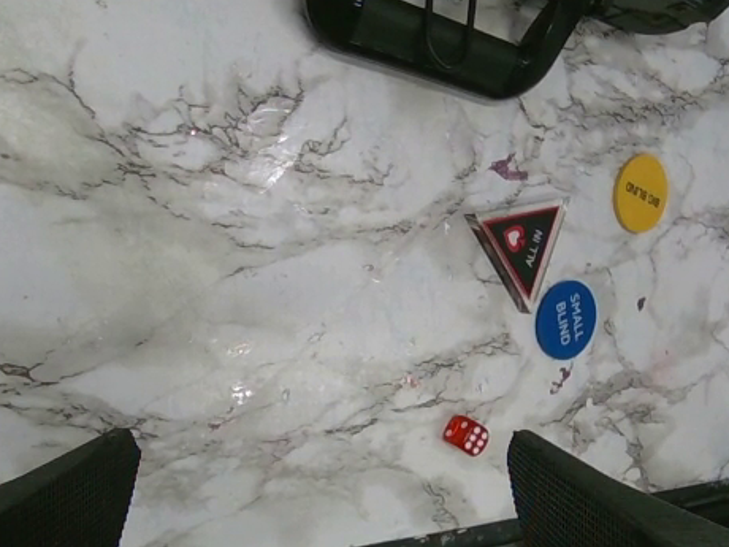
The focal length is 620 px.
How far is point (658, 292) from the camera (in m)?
0.422
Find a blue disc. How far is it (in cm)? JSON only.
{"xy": [568, 319], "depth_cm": 37.8}
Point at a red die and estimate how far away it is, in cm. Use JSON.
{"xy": [465, 435], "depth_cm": 34.0}
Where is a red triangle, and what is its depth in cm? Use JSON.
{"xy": [520, 246], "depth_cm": 34.5}
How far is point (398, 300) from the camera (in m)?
0.321
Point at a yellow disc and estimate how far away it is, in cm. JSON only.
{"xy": [639, 194], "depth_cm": 38.9}
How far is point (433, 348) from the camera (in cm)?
33.8
